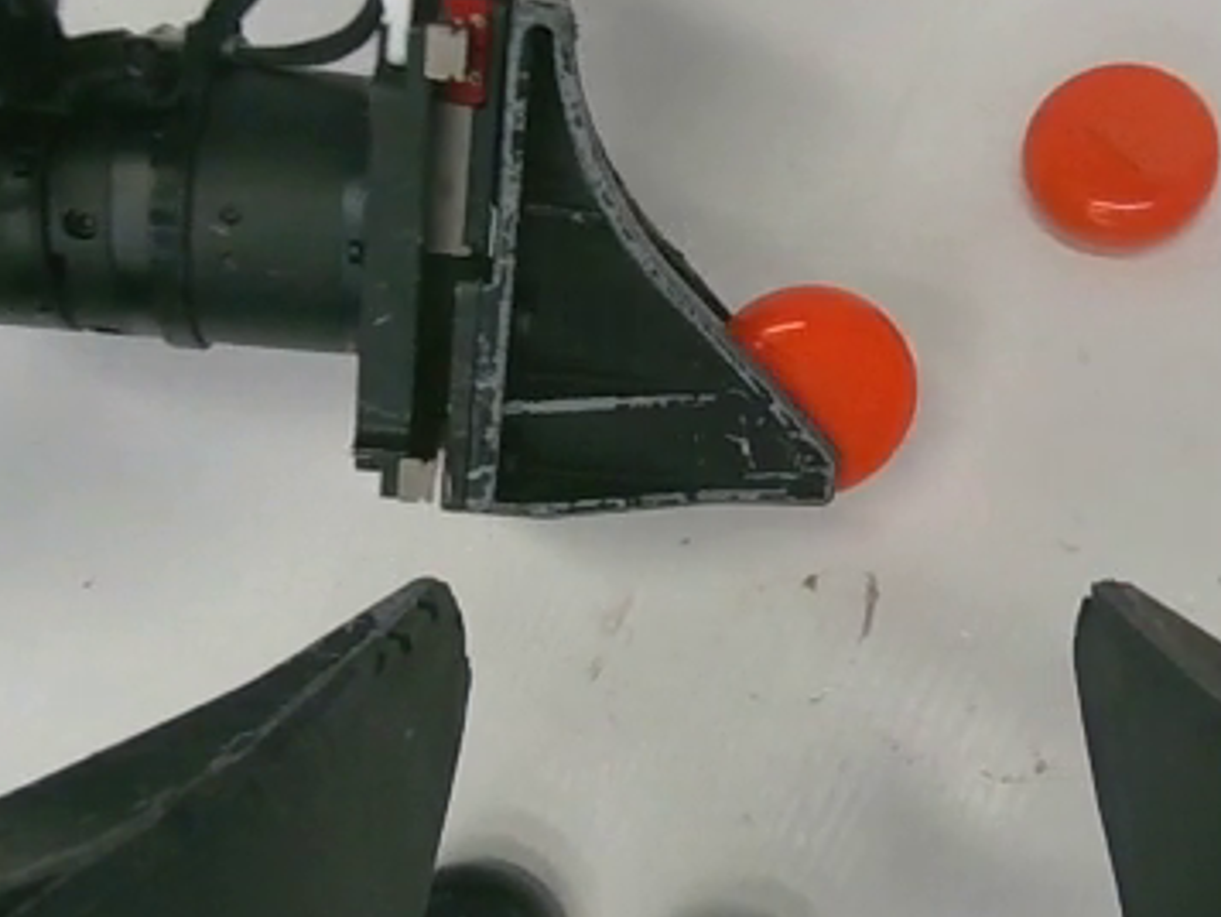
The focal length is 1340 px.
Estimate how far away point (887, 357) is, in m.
0.299
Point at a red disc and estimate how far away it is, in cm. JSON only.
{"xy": [836, 357], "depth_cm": 29.4}
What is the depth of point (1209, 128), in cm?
33.2
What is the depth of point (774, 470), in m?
0.294
